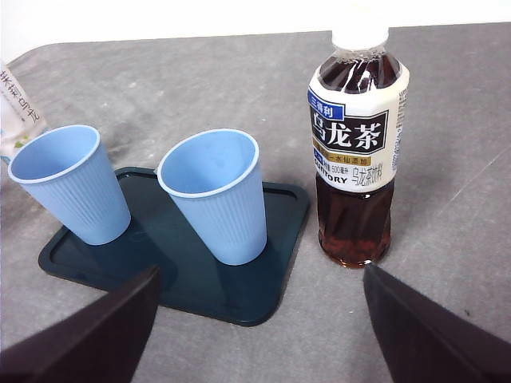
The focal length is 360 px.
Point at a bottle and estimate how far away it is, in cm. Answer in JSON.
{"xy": [357, 89], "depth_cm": 19.8}
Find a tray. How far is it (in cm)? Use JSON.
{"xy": [242, 294], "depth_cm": 31.2}
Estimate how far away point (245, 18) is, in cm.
68.5
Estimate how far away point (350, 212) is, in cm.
26.5
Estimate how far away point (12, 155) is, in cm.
37.5
